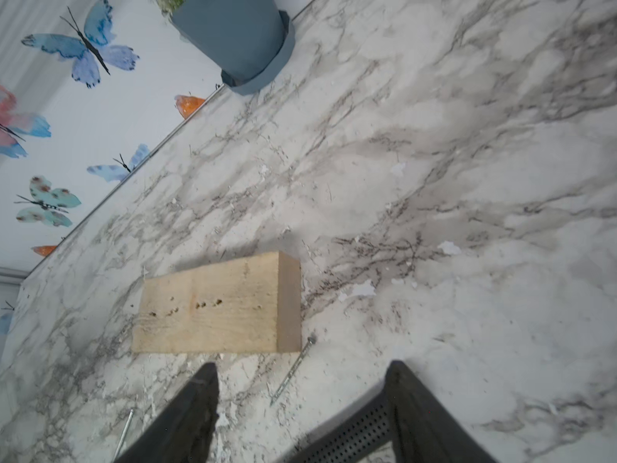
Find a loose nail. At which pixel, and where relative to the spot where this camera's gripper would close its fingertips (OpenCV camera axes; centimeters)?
[292, 371], offset (-1.0, 6.4, 13.1)

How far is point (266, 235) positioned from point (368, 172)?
0.412 ft

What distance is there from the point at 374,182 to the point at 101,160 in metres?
0.571

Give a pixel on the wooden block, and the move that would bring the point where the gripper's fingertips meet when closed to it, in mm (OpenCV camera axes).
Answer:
(216, 308), offset (-83, 18, 146)

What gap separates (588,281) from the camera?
0.163 metres

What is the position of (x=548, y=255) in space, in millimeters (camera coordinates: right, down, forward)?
(154, 14, 175)

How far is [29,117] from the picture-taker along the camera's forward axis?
421 millimetres

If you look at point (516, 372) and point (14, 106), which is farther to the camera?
point (14, 106)

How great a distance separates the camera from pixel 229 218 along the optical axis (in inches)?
12.99

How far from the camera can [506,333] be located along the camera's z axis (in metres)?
0.173

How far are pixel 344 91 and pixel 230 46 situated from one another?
6.58 inches

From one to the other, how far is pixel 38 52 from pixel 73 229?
394 millimetres

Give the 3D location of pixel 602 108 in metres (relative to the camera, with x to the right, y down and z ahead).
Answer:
(0.199, -0.078, 0.186)

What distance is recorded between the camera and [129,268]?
406 mm

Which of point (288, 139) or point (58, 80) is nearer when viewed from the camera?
point (288, 139)

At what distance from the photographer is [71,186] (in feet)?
1.759

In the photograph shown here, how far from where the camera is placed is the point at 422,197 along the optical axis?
224mm

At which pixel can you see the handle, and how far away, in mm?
(352, 435), 182 mm

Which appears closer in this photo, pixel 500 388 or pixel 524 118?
pixel 500 388

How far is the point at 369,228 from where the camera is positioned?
23.8 cm
